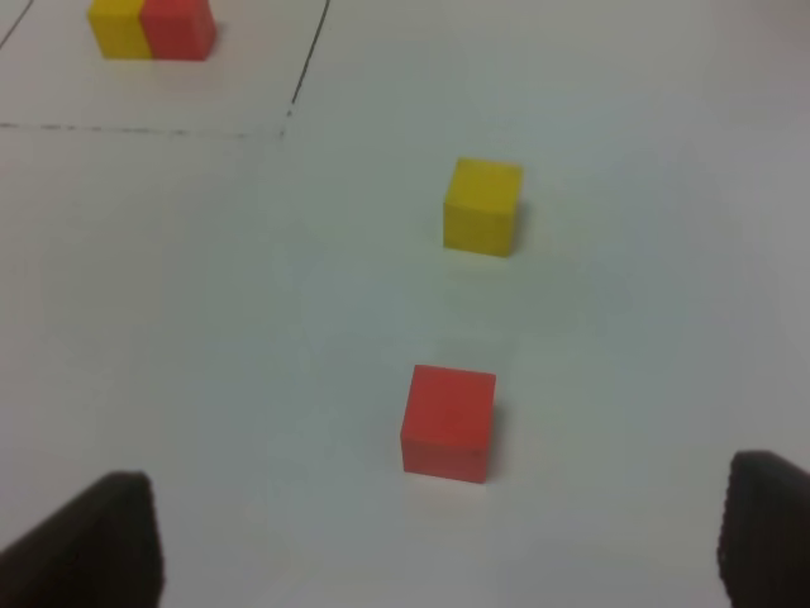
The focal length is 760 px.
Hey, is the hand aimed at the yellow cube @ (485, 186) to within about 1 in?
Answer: no
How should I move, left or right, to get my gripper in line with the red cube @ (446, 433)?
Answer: right
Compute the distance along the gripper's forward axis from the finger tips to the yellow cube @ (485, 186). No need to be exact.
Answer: 0.34 m
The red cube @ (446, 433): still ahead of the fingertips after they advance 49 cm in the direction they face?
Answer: no
